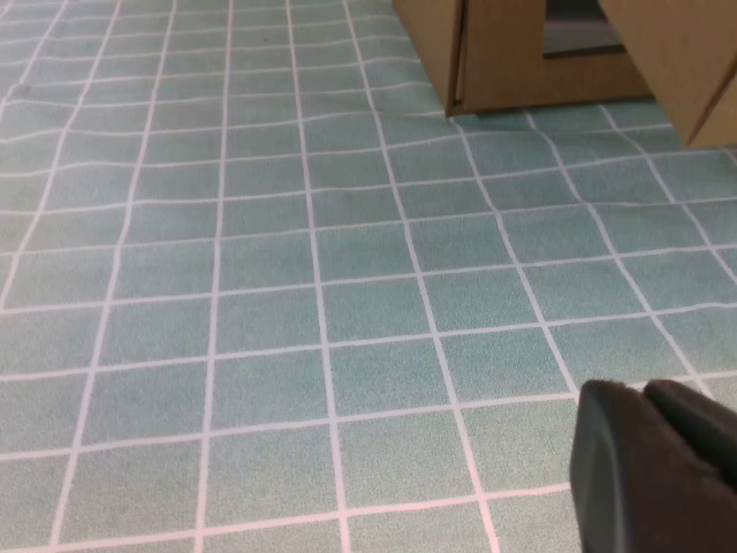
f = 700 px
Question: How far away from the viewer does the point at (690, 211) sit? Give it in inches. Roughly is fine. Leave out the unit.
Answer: 14

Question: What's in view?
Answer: A green checked cloth, a brown cardboard box and part of a dark gripper.

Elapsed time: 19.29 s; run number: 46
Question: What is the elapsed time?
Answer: 19.29 s

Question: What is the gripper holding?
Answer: Nothing

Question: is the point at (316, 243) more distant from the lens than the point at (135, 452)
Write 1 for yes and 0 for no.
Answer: 1

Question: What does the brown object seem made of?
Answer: Cardboard

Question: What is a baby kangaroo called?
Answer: A joey

